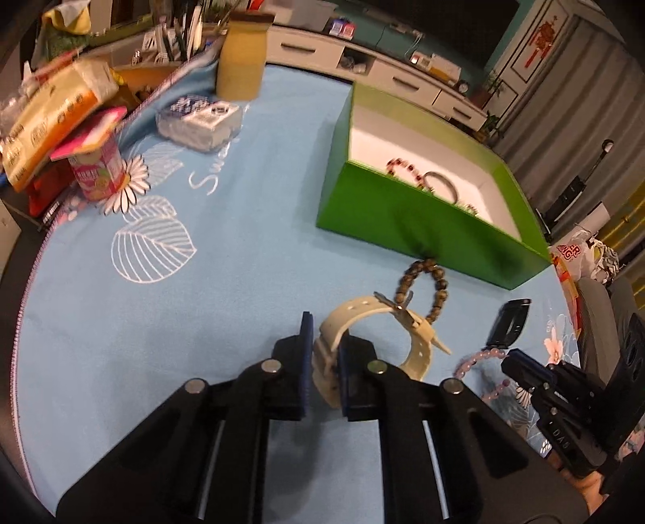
From where this photo was taken, how far away is pixel (x=328, y=348) (centimetres)?

10.4cm

Which is nearest the camera out of the yellow container at (x=242, y=61) and the cream-white watch at (x=379, y=335)?

The cream-white watch

Of the two, the plastic case at (x=200, y=119) and the light blue cloth at (x=161, y=315), which is closest to the camera?

The light blue cloth

which one closer to camera, pixel (x=504, y=320) or pixel (x=211, y=256)?

Pixel (x=211, y=256)

Now determine: pixel (x=300, y=159) or pixel (x=442, y=74), which is farther from the camera?

Pixel (x=442, y=74)

depth of pixel (x=192, y=84)
Measure in centimetres.

21.8cm

